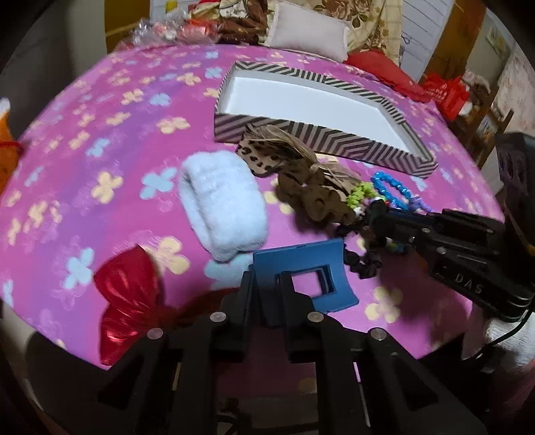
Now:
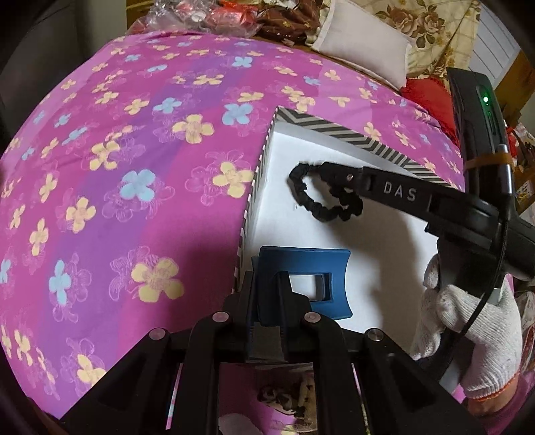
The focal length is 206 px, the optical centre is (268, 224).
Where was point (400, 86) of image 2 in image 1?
[342, 60]
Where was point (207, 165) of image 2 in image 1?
[200, 90]
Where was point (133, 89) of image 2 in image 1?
[141, 74]
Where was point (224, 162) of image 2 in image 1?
[209, 88]
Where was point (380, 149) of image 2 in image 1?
[303, 74]
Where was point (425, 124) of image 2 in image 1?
[360, 77]
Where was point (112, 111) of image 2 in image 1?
[130, 84]
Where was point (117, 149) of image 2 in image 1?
[142, 93]
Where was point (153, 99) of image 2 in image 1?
[158, 75]
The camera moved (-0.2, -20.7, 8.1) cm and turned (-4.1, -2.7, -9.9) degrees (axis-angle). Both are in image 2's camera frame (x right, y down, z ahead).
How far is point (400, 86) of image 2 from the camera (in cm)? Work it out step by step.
Match in image 1: (342, 60)
Lens distortion: too large to triangulate
Depth ≈ 54.4 cm
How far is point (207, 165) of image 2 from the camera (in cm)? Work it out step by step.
Match in image 1: (200, 90)
Lens distortion: too large to triangulate
Depth ≈ 18.9 cm
